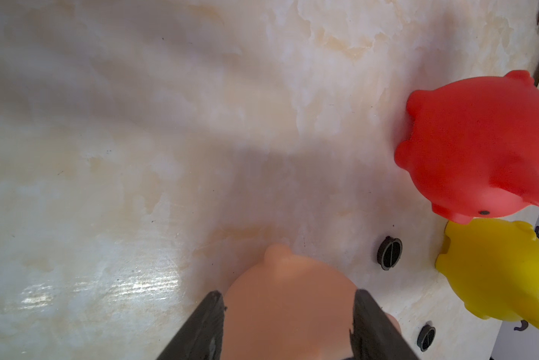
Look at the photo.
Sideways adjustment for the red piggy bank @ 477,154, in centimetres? right: 14.4 centimetres
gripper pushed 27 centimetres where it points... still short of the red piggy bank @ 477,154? no
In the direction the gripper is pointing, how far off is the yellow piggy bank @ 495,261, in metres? about 0.153 metres
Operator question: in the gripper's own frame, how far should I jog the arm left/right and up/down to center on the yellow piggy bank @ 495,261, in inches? right: 9.6 inches, down: 5.6 inches
